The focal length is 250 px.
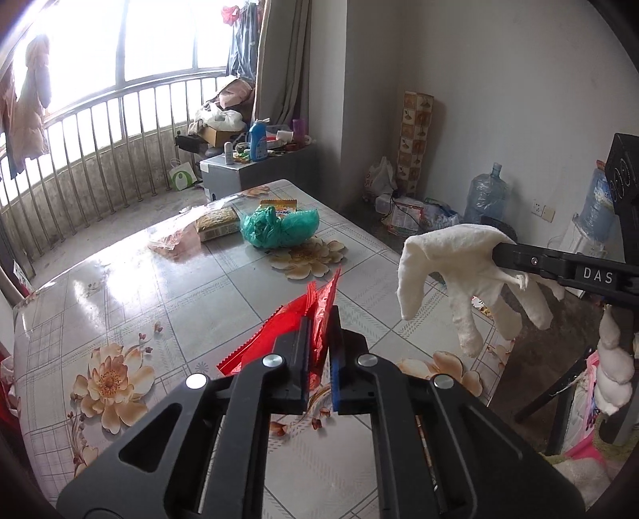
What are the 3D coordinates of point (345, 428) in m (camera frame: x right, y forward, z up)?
(0.020, 0.165, -0.145)

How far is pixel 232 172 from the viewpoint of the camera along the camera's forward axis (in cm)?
98.3

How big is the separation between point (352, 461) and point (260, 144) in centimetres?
113.3

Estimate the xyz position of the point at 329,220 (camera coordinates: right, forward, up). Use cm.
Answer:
(1.5, 44.5, 6.2)

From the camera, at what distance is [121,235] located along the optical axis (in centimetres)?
129.9

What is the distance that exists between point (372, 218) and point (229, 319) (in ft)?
4.284

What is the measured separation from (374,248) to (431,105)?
140.5 cm

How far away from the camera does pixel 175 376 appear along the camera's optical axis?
0.191 metres

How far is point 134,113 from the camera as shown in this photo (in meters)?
1.355

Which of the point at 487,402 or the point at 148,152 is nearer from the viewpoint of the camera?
the point at 487,402

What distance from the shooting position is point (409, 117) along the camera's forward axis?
4.235ft

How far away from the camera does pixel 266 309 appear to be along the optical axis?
27.2 centimetres

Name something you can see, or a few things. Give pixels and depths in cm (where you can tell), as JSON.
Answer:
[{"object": "knotted green plastic bag", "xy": [280, 228], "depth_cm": 34.4}, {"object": "crumpled red foil wrapper", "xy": [280, 331]}]

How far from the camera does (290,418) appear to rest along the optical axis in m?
0.172

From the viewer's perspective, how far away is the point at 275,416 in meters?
0.172

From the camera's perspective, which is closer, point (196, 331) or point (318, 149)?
point (196, 331)

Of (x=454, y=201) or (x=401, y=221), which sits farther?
(x=454, y=201)

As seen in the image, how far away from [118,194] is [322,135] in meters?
1.815
